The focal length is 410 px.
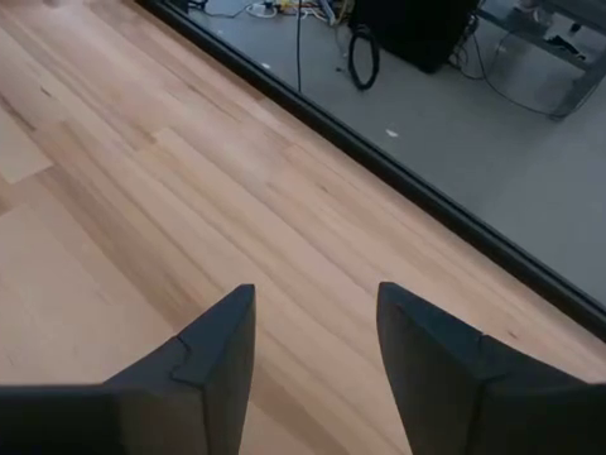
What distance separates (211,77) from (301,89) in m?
1.62

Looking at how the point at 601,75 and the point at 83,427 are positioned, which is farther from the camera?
the point at 601,75

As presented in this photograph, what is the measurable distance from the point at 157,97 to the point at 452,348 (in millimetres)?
469

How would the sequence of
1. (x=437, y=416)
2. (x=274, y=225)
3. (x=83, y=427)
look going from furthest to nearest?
1. (x=274, y=225)
2. (x=437, y=416)
3. (x=83, y=427)

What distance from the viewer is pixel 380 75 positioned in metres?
2.27

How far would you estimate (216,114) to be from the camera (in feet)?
1.54

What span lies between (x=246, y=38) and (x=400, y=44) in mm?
880

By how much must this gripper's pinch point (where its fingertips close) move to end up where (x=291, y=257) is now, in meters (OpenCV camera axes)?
(-0.016, 0.008, 0.266)

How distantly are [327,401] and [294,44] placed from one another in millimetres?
2282

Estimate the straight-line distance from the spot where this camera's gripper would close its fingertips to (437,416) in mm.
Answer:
42

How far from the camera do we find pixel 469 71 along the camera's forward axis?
98.54 inches

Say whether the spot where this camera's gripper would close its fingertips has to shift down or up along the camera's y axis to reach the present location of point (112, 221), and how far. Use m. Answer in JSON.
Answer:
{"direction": "up", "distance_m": 0.024}

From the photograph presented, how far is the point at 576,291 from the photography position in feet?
1.37

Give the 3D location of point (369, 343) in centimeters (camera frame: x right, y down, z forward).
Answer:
(5.4, 9.5, 34.2)

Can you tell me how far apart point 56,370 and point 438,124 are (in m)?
2.13

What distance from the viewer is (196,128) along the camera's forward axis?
448 mm

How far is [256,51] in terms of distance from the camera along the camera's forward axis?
2164 mm

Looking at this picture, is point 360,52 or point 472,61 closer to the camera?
point 360,52

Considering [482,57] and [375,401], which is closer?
[375,401]

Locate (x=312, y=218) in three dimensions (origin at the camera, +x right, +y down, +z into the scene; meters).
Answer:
(0.009, -0.009, 0.409)

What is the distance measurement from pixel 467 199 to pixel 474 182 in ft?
0.43

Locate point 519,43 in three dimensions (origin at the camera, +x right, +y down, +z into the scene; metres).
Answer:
(1.497, -1.274, 2.920)

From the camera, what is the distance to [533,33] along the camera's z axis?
7.929 ft

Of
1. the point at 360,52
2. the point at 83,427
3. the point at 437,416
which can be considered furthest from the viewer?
the point at 360,52

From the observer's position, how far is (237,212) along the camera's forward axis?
1.283 feet

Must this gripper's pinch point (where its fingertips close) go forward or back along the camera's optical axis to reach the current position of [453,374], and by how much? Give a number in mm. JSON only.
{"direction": "back", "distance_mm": 39}

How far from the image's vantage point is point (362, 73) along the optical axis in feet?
7.13
